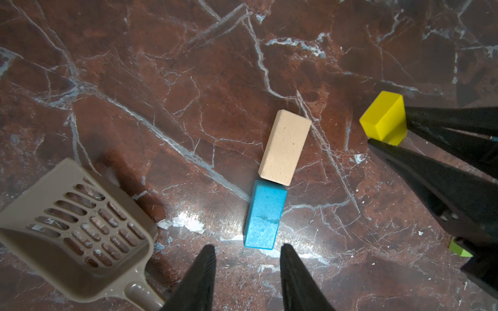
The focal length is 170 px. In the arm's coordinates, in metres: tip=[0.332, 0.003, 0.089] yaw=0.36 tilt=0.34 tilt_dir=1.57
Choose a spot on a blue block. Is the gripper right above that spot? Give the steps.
Blue block: pixel (268, 192)
Spot straight below the gripper: (238, 196)
Offset right in the image: about 0.028 m
Offset up in the image: about 0.008 m
Image right, in the arm's axes = (cos(yaw), sin(yaw)) = (cos(0.36), sin(0.36)) = (0.936, 0.352)
Image up, in the arm's axes = (-sin(yaw), cos(yaw)) = (-0.352, 0.936)
Move = offset right * image right + offset up * image up = 0.028 * (0.936, 0.352) + 0.008 * (-0.352, 0.936) = (0.023, 0.017) m
Goal = tip + move = (0.332, 0.003) + (0.023, 0.017) = (0.355, 0.020) m
Length of the move = sqrt(0.023^2 + 0.017^2) = 0.029 m
Lined up (within 0.02 m)? 0.029 >= 0.02, so no
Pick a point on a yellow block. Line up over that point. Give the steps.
Yellow block: pixel (382, 121)
Spot straight below the gripper: (238, 196)
Offset right in the image: about 0.096 m
Offset up in the image: about 0.067 m
Image right, in the arm's axes = (cos(yaw), sin(yaw)) = (cos(0.36), sin(0.36)) = (0.936, 0.352)
Image up, in the arm's axes = (-sin(yaw), cos(yaw)) = (-0.352, 0.936)
Move = offset right * image right + offset up * image up = 0.096 * (0.936, 0.352) + 0.067 * (-0.352, 0.936) = (0.066, 0.097) m
Goal = tip + move = (0.332, 0.003) + (0.066, 0.097) = (0.398, 0.100) m
Length of the move = sqrt(0.066^2 + 0.097^2) = 0.117 m
Lined up before moving (within 0.02 m)? 0.117 >= 0.02, so no
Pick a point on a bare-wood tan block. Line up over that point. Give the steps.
Bare-wood tan block: pixel (291, 125)
Spot straight below the gripper: (238, 196)
Offset right in the image: about 0.046 m
Offset up in the image: about 0.064 m
Image right, in the arm's axes = (cos(yaw), sin(yaw)) = (cos(0.36), sin(0.36)) = (0.936, 0.352)
Image up, in the arm's axes = (-sin(yaw), cos(yaw)) = (-0.352, 0.936)
Move = offset right * image right + offset up * image up = 0.046 * (0.936, 0.352) + 0.064 * (-0.352, 0.936) = (0.021, 0.076) m
Goal = tip + move = (0.332, 0.003) + (0.021, 0.076) = (0.353, 0.079) m
Length of the move = sqrt(0.021^2 + 0.076^2) = 0.079 m
Lined up before moving (within 0.02 m)? 0.079 >= 0.02, so no
